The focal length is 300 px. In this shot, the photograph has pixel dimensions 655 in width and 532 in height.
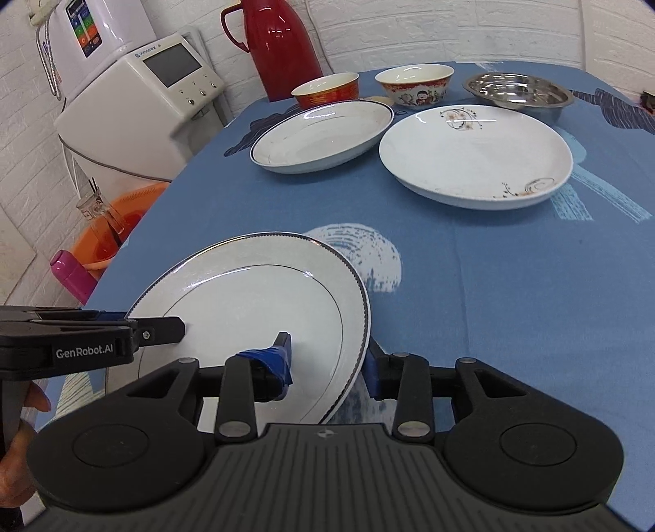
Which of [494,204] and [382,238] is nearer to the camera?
[494,204]

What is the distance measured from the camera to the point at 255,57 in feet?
1.733

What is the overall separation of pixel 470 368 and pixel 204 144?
78.8cm

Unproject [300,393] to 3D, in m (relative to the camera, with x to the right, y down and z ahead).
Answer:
(-0.014, 0.061, 0.137)

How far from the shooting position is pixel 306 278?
0.571 feet

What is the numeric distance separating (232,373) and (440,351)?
11.8 cm

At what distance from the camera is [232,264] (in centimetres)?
19.5

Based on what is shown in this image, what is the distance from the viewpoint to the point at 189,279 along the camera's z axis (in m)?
0.194

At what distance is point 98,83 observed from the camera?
442 millimetres

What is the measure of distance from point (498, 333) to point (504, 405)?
4.20 inches

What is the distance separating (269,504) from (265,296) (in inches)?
5.76

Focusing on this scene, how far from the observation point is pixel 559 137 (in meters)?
0.199

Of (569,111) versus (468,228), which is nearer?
(468,228)

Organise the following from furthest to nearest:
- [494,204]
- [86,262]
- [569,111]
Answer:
[86,262]
[569,111]
[494,204]

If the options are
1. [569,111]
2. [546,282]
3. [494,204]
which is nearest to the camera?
[546,282]

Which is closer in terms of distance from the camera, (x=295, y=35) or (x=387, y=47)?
(x=295, y=35)

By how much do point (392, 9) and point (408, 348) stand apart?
0.694 m

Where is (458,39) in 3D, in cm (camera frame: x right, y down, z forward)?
(29.3, -51.5, 49.9)

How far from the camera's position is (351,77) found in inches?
16.30

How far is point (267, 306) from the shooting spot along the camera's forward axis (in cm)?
17.5

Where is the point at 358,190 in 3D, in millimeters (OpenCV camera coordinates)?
(28, -70, 275)

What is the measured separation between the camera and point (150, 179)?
66.4cm
